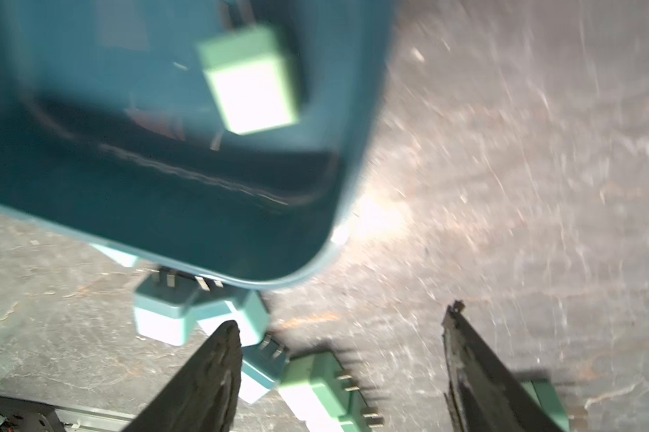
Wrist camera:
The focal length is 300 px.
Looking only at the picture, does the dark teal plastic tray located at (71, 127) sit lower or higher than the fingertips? higher
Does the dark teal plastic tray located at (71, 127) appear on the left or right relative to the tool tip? left
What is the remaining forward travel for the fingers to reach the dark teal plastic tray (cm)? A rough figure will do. 14
